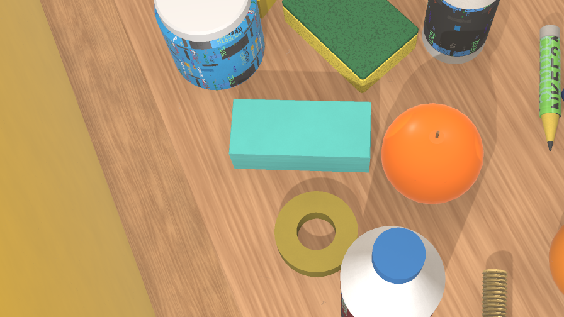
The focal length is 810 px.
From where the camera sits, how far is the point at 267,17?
75.9 cm

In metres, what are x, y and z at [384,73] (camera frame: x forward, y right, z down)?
(0.725, 0.091, -0.076)

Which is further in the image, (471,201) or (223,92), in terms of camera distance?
(223,92)

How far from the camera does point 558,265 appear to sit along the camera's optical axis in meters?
0.613

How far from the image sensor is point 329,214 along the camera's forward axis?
2.197 ft

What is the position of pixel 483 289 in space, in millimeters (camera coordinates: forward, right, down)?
(645, 160, 104)

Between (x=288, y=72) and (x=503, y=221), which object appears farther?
(x=288, y=72)

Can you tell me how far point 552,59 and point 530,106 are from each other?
44mm

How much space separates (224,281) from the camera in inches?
57.79

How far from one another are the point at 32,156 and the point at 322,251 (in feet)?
1.659

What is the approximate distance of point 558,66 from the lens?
2.310ft

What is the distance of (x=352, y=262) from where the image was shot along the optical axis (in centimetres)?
50.9

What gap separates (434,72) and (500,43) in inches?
2.63

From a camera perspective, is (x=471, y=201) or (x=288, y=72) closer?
(x=471, y=201)

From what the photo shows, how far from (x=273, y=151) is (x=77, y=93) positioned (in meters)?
1.036

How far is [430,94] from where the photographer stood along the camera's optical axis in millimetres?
720

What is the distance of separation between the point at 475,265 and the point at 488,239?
0.95 inches

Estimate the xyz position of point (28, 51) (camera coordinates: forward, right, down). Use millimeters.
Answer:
(1305, -408, -173)

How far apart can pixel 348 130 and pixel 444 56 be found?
0.397 ft

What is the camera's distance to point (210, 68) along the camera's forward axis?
2.259 feet

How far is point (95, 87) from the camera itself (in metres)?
1.620
